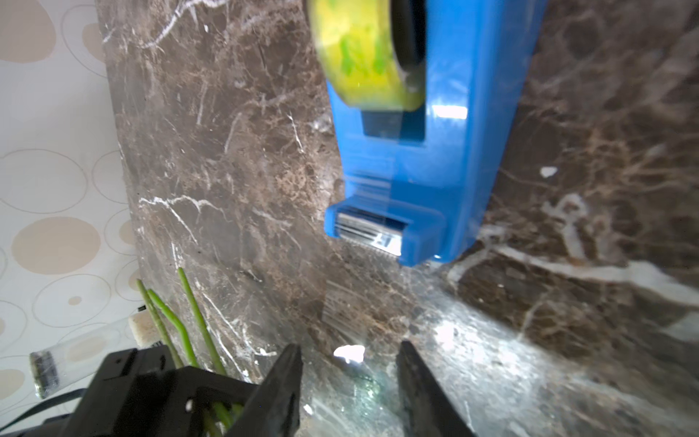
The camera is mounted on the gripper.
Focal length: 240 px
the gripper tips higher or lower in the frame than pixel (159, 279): lower
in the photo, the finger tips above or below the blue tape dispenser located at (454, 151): below
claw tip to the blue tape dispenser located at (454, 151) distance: 7.8 cm
